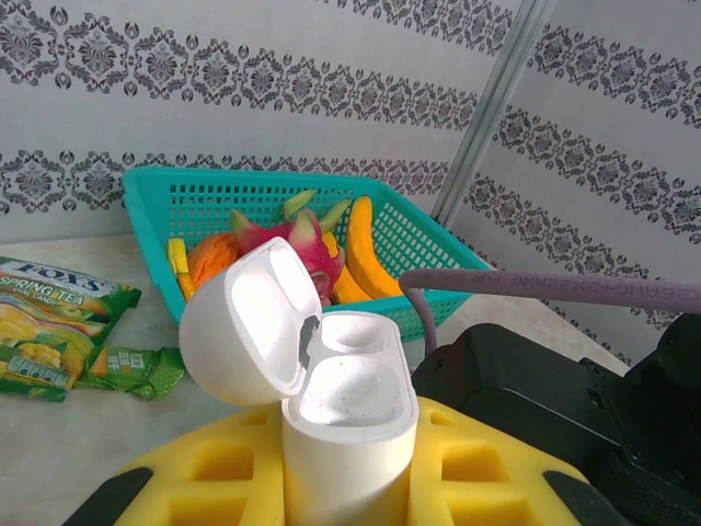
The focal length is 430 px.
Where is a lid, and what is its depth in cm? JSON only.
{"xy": [249, 323], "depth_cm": 6.2}
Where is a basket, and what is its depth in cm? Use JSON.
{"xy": [186, 203], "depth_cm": 48.9}
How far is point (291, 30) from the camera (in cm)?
51.0
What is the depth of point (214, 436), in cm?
7.0
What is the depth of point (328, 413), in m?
0.066
